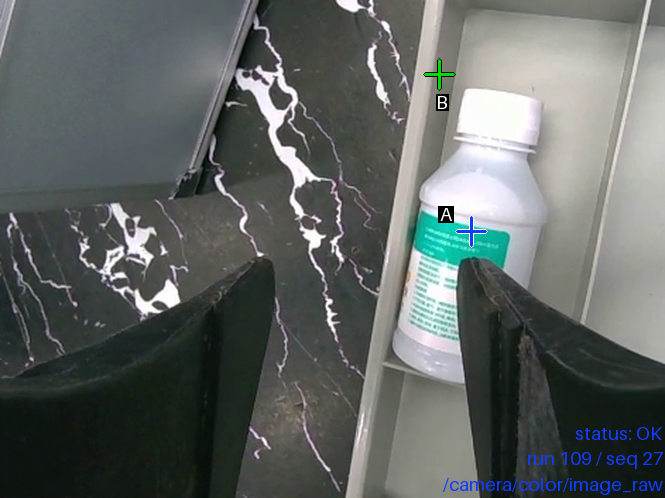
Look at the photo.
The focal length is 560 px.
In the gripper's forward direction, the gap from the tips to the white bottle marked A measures 3 centimetres.
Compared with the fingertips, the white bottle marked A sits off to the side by 3 centimetres right.
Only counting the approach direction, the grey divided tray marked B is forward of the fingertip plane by 8 centimetres.
